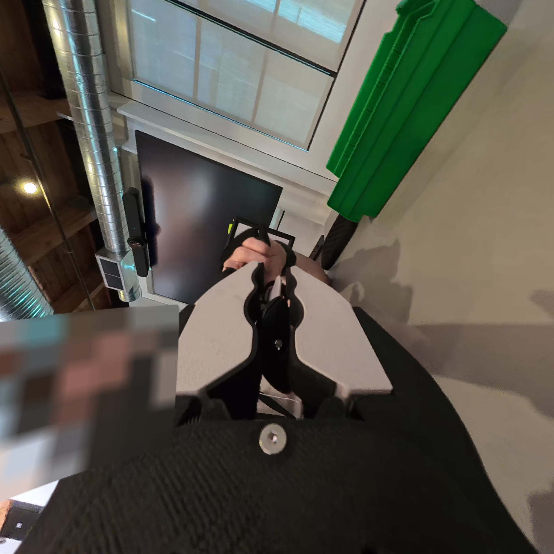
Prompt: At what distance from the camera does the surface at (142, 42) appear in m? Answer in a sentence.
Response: The surface at (142, 42) sits 2.32 m from the camera.

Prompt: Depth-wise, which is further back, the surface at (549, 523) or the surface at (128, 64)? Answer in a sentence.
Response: Comparing the surface at (549, 523) with the surface at (128, 64), the object at greater depth is the surface at (128, 64).

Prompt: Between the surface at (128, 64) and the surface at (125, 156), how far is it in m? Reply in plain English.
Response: Straight-line distance, the surface at (125, 156) to the surface at (128, 64): 0.97 m.

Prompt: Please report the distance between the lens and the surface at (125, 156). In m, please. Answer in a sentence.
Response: In camera coordinates, the surface at (125, 156) has a depth of 2.99 m.

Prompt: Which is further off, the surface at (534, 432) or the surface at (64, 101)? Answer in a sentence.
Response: Of the surface at (534, 432) and the surface at (64, 101), the more remote from the camera is the surface at (64, 101).

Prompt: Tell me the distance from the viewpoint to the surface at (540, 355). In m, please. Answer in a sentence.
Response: The surface at (540, 355) lies at roughly 0.15 m from the camera.

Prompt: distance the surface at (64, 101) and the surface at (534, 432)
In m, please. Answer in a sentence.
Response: The surface at (64, 101) and the surface at (534, 432) sit about 3.65 m from each other.

